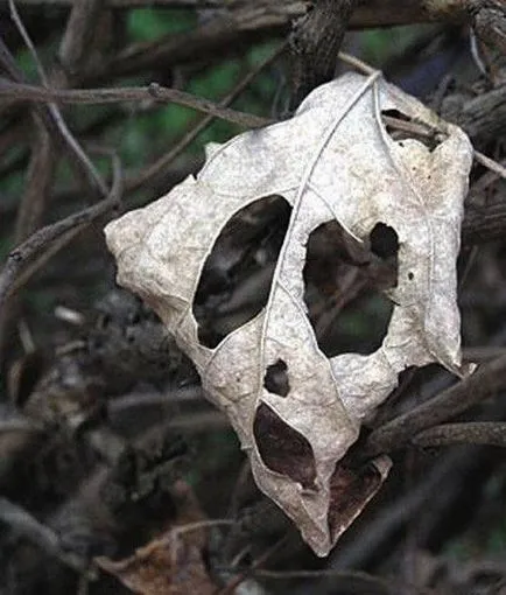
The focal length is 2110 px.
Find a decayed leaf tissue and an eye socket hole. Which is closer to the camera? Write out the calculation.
Decayed leaf tissue: pixel (281, 335), depth: about 44.9 cm
Eye socket hole: pixel (240, 268), depth: about 52.6 cm
Compare the depths: 44.9 < 52.6
Closer to the camera: decayed leaf tissue
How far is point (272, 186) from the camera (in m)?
0.46
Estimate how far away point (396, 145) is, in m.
0.46
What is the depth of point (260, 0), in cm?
56.2
